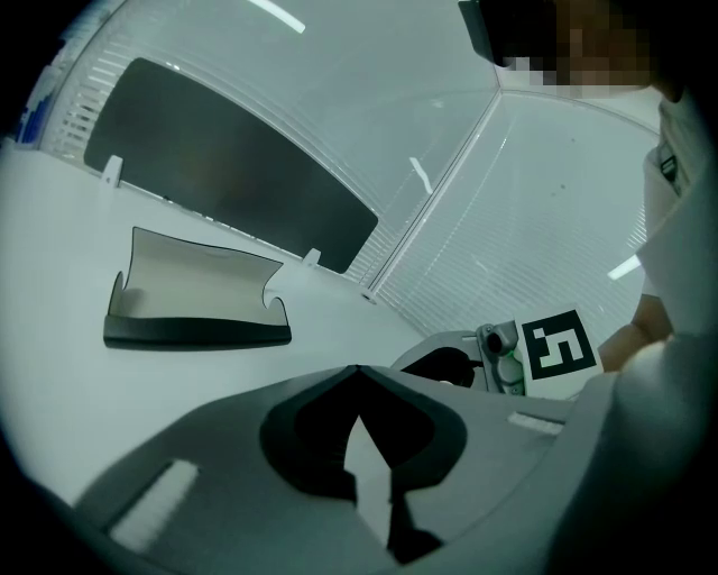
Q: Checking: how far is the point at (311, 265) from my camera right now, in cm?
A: The point at (311, 265) sits about 48.2 centimeters away.
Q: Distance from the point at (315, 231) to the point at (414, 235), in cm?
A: approx 45.5 centimeters
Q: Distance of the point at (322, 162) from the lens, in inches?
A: About 15.4 inches.
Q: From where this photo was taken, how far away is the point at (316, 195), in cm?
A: Close to 38.2 centimeters.
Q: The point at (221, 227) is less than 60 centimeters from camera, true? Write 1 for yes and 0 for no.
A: 1
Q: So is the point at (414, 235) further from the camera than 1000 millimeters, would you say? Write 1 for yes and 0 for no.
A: 0
